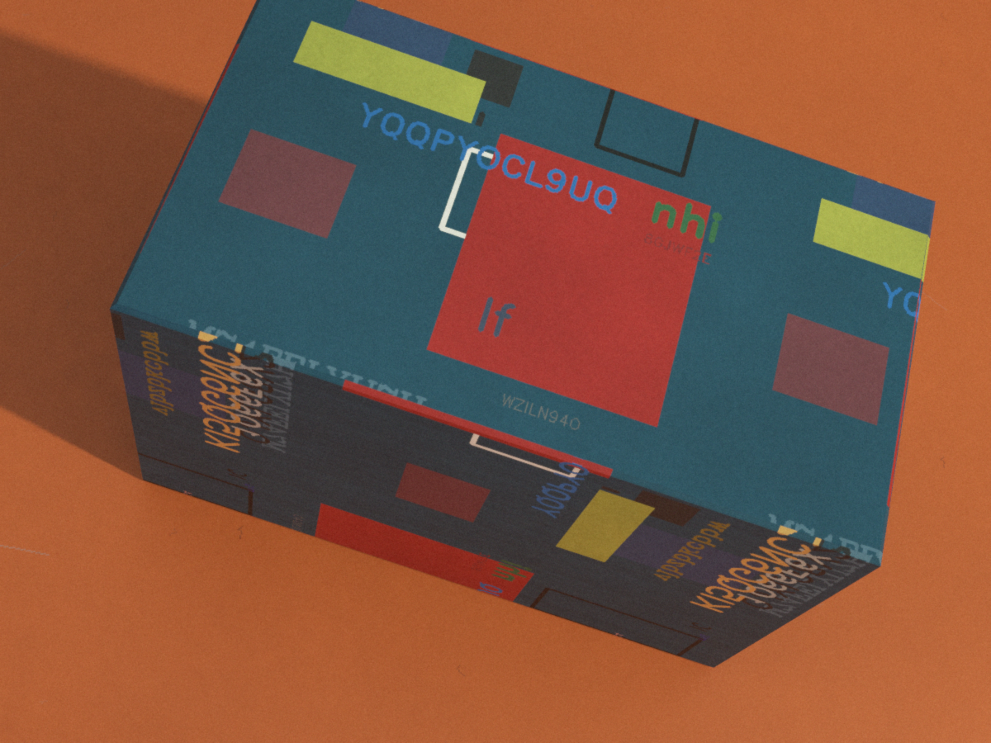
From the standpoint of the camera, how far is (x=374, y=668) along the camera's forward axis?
0.813ft

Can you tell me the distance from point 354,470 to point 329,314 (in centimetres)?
3.5

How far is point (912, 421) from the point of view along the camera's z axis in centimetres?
29.1

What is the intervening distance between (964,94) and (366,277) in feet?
0.671

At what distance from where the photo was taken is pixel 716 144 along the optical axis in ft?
0.712

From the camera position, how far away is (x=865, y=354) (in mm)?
205

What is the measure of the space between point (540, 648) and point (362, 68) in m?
0.116

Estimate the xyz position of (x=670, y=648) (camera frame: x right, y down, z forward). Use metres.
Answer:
(0.034, 0.054, 0.256)

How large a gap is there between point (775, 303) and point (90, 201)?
15.0 cm

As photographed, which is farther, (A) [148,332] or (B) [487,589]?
(B) [487,589]

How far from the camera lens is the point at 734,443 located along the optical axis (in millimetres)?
195

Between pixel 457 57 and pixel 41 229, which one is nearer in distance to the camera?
pixel 457 57

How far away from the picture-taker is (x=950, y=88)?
33.3 centimetres

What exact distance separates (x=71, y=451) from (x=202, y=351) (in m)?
0.077

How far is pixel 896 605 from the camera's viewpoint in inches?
10.72

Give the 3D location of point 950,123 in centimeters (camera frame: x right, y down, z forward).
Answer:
(11.5, -6.3, 32.9)

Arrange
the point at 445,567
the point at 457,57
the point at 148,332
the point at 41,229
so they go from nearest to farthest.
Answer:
1. the point at 148,332
2. the point at 457,57
3. the point at 445,567
4. the point at 41,229

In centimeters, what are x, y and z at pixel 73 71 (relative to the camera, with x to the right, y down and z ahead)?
(-9.4, -6.6, 28.9)

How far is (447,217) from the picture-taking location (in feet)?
0.662

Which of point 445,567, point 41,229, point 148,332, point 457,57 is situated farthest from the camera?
point 41,229

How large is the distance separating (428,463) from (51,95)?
14.0cm

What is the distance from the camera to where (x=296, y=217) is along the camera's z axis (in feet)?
0.646
